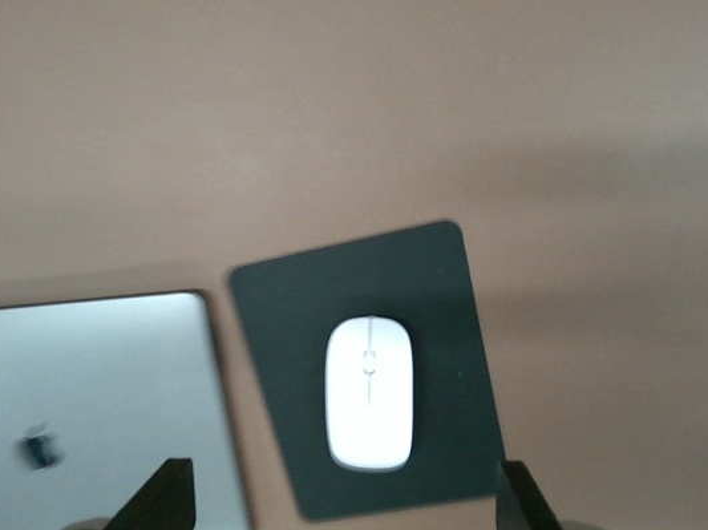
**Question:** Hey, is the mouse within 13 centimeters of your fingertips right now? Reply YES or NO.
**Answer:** NO

